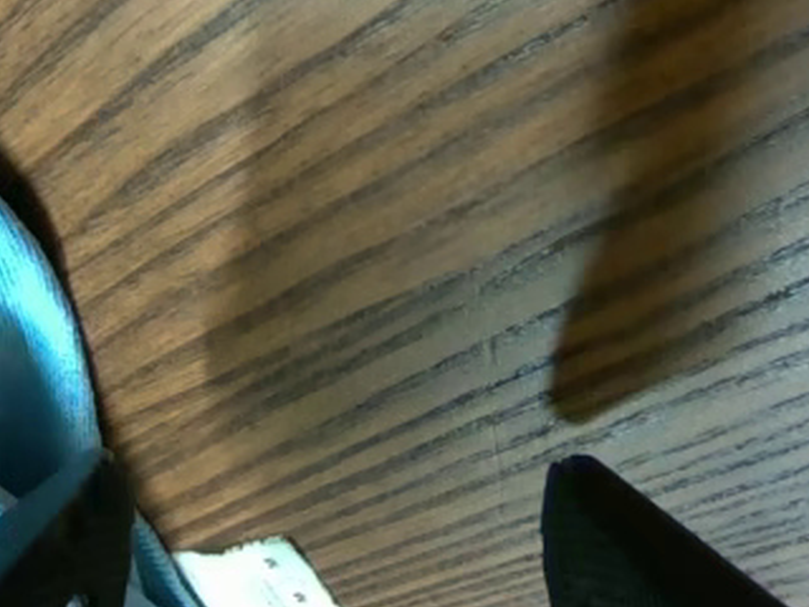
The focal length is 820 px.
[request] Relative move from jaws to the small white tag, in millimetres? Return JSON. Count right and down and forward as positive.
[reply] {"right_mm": -12, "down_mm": 45, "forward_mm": 24}
